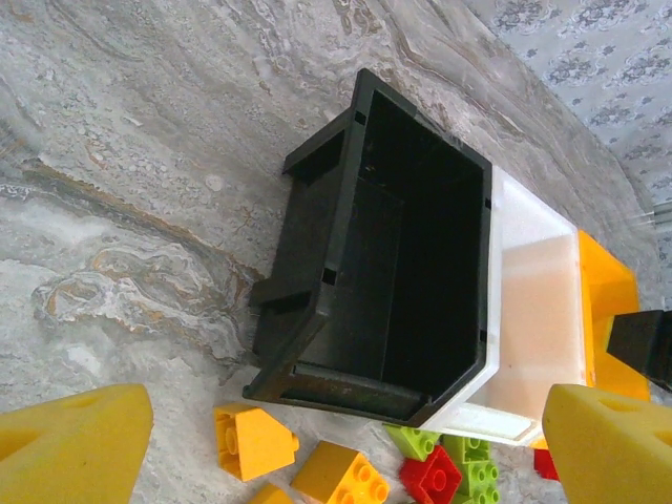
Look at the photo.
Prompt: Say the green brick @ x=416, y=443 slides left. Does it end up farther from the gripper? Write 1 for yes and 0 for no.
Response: 0

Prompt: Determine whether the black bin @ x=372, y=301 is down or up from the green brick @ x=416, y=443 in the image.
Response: up

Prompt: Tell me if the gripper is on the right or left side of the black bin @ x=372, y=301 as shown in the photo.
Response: left

